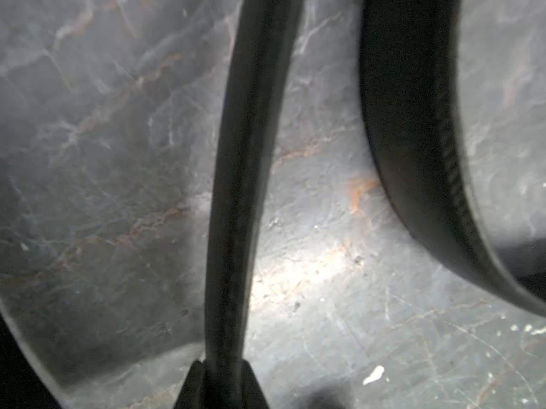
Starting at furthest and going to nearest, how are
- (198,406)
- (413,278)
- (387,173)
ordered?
1. (413,278)
2. (387,173)
3. (198,406)

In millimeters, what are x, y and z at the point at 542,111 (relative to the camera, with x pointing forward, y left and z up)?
(143, -110, 37)

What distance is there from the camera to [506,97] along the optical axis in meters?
0.14

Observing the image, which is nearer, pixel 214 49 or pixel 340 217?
pixel 214 49

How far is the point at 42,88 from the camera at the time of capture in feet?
0.23

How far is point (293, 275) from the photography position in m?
0.12

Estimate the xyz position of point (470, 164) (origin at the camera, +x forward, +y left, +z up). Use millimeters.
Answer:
(135, -79, 15)

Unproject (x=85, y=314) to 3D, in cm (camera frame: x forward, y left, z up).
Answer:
(8.7, 6.6, -3.6)

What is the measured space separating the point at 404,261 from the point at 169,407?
113 millimetres

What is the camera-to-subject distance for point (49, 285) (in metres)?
0.08

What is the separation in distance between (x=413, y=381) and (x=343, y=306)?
6.0 cm

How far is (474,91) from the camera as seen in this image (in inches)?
5.06

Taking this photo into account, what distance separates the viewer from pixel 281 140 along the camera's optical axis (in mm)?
102

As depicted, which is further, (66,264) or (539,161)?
(539,161)

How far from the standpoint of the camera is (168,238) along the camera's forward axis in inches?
3.67

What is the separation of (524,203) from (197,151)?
0.15m

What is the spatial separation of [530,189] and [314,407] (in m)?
0.13

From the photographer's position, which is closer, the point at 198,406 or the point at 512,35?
the point at 198,406

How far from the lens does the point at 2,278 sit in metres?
0.07

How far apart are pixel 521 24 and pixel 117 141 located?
157 mm

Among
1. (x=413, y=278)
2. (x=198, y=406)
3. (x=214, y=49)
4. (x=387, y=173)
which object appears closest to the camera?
(x=198, y=406)

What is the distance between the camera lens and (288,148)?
4.09 inches

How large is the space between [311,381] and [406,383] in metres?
0.05
